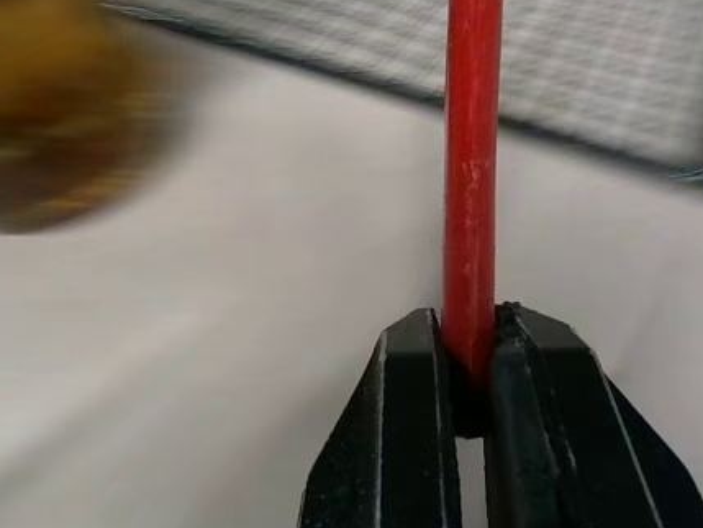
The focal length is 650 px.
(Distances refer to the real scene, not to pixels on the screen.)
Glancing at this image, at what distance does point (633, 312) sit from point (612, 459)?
0.242 ft

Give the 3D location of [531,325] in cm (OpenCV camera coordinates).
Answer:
(2.3, 0.8, 8.1)

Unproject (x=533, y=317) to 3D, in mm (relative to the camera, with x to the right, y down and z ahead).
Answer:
(24, 7, 84)

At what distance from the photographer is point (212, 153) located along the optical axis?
16.0cm

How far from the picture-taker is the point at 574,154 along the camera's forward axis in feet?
0.521

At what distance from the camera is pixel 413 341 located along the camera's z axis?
82 millimetres

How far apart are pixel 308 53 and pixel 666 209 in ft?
0.348

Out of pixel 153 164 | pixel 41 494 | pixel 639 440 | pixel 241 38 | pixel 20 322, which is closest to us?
pixel 639 440

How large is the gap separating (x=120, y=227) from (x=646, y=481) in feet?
0.392

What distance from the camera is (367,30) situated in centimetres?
19.5

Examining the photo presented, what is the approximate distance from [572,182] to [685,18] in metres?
0.101

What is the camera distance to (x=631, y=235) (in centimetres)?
14.1

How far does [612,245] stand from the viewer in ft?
0.455

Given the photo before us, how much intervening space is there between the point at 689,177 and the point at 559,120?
1.42 inches

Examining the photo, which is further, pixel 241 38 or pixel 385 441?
pixel 241 38

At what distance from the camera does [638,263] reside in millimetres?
135

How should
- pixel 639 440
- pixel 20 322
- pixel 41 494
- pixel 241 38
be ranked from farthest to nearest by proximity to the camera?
1. pixel 241 38
2. pixel 20 322
3. pixel 41 494
4. pixel 639 440

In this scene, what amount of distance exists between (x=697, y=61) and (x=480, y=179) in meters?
0.153

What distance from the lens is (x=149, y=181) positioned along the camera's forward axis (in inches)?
6.05

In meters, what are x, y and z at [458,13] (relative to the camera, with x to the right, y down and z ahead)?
(0.013, -0.031, 0.079)

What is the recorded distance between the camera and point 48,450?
11.1 centimetres

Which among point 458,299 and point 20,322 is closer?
point 458,299
